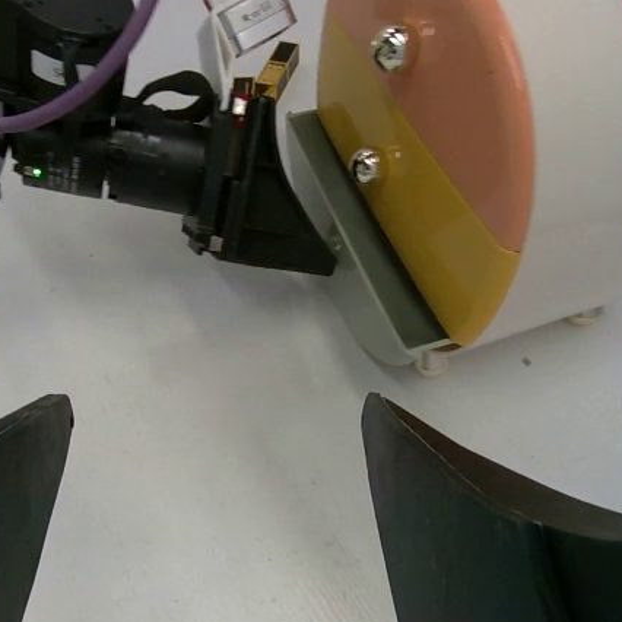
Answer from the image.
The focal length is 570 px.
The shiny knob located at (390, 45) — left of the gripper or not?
no
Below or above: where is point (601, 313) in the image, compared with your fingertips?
above
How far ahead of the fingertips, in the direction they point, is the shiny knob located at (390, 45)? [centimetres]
around 20 centimetres
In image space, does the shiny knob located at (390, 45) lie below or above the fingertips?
above
